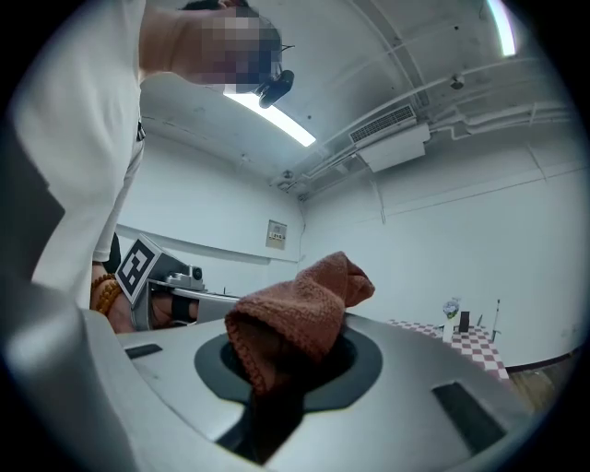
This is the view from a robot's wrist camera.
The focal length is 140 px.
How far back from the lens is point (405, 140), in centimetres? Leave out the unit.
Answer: 117
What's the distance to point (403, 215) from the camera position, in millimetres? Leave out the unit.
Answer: 1525
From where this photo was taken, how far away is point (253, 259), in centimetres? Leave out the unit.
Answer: 244
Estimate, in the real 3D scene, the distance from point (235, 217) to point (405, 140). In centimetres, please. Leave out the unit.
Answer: 270
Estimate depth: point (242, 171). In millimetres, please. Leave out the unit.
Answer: 2543
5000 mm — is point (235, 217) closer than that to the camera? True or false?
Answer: true
